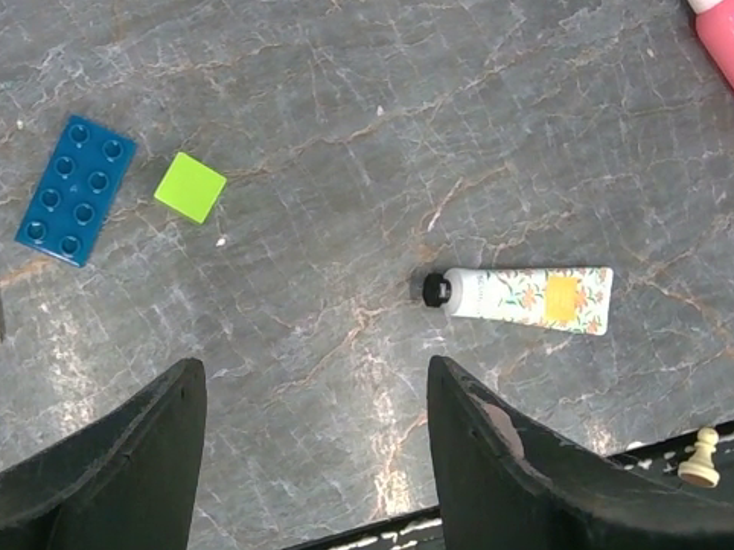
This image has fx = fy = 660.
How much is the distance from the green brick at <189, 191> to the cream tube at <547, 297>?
0.194 m
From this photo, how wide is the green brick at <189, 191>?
0.025 m
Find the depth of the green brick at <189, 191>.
0.295 m
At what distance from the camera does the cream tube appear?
0.351 m
